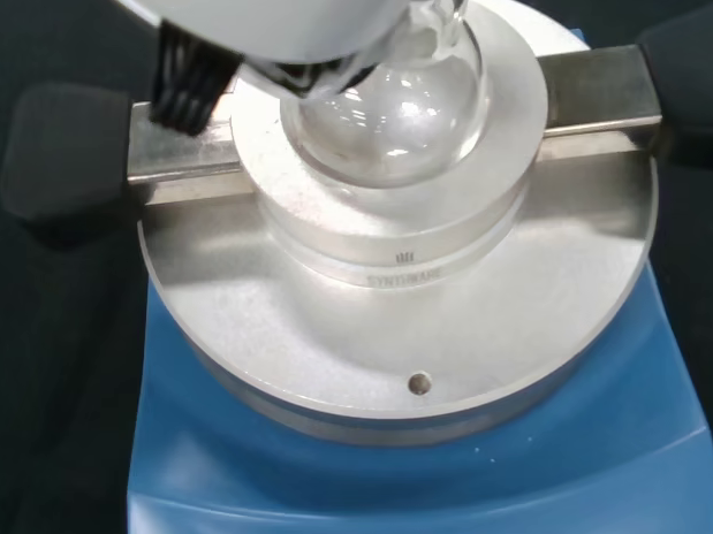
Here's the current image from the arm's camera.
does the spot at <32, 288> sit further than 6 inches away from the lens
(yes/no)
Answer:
yes
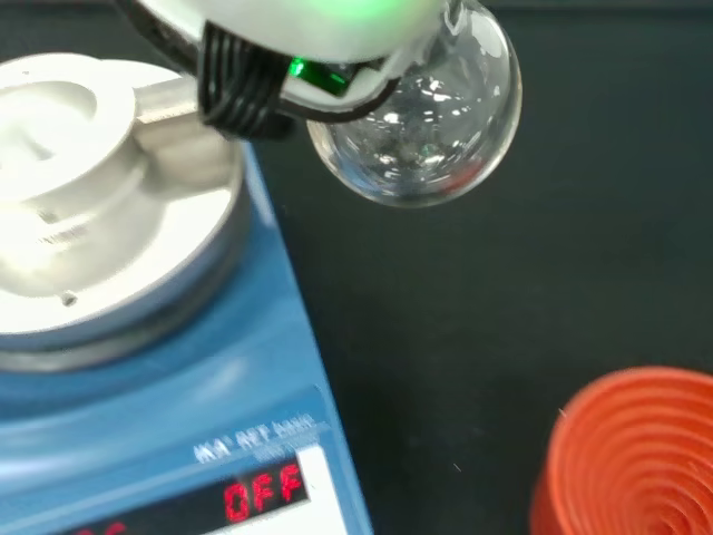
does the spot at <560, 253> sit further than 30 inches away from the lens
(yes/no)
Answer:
no
